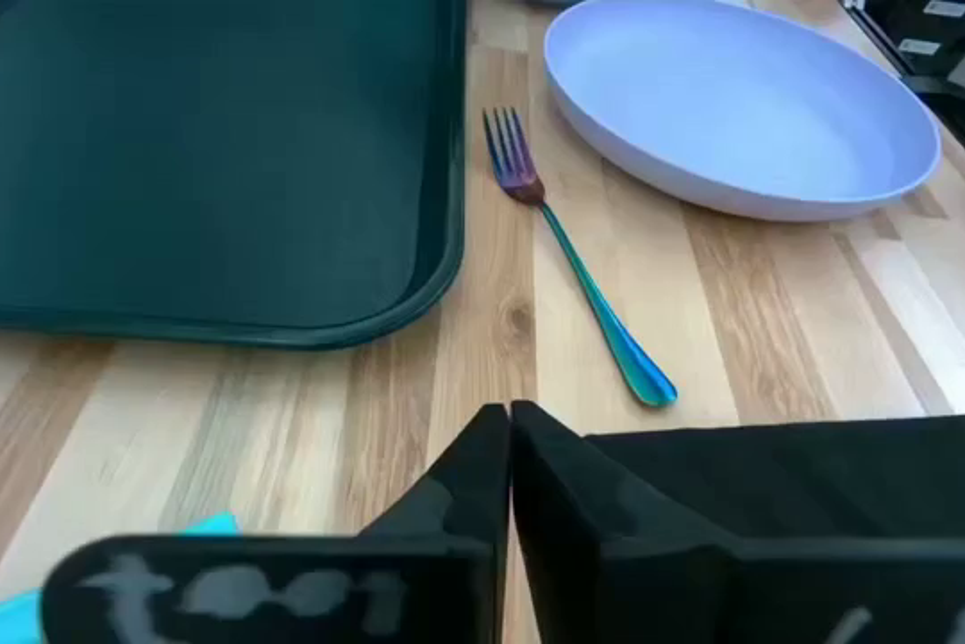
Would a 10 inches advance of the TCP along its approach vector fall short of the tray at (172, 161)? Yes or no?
no

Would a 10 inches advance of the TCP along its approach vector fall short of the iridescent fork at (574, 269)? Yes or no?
no

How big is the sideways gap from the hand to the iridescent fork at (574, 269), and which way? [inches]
right: 1.8

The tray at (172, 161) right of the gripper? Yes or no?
no

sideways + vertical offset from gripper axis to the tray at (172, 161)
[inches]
left: 6.5 and up: 1.4

